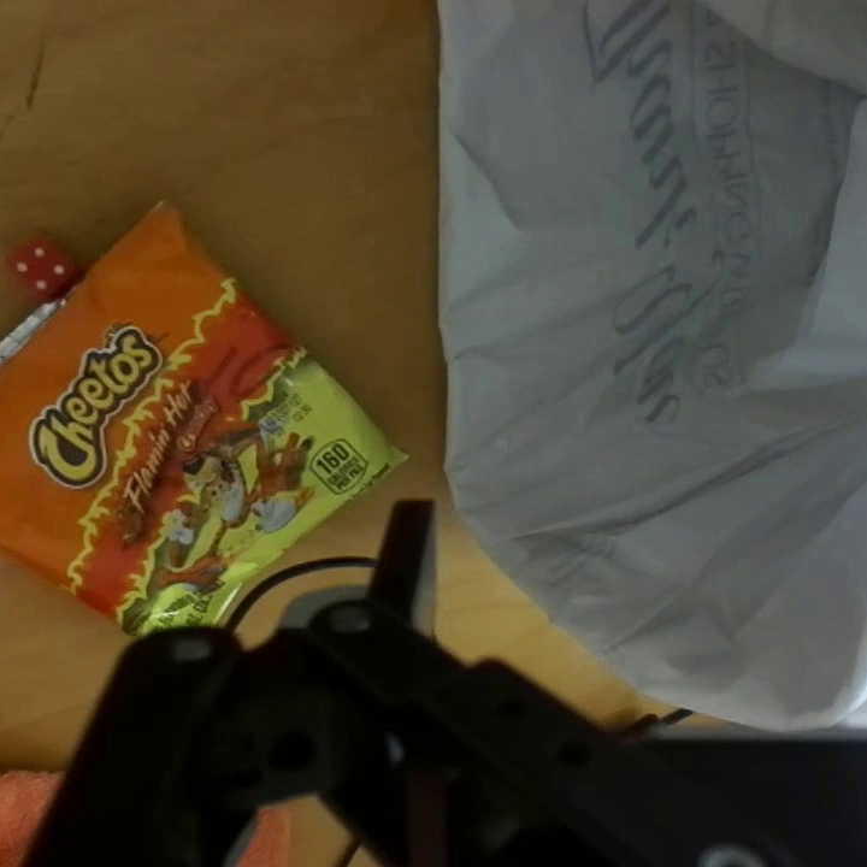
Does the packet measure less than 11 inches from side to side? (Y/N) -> Y
